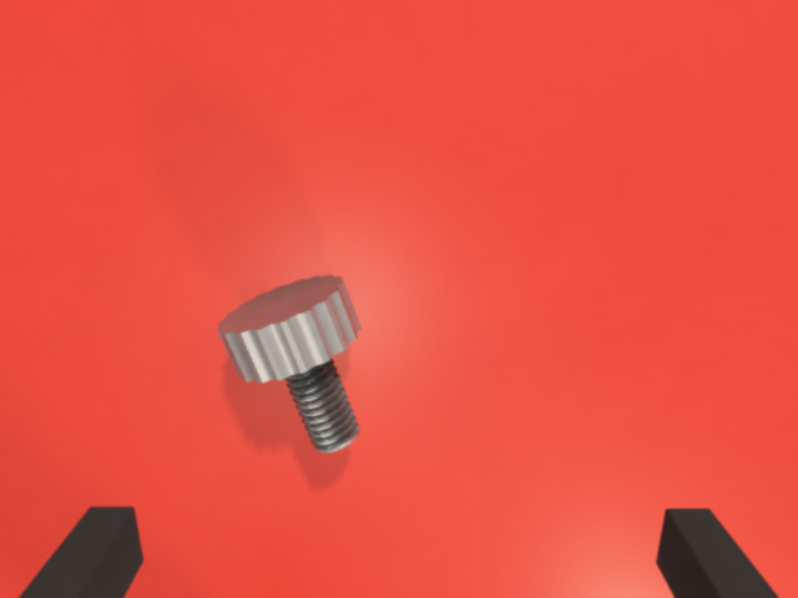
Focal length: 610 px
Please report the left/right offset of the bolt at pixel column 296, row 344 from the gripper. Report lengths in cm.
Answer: left: 3.4 cm
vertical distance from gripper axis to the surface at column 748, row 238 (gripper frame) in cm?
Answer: up: 2.6 cm
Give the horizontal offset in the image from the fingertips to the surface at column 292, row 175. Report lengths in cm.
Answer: left: 4.0 cm
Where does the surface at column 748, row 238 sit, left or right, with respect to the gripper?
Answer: right
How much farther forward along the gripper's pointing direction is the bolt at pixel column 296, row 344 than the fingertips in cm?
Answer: 8.6 cm
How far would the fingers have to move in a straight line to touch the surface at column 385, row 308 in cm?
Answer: 13.4 cm
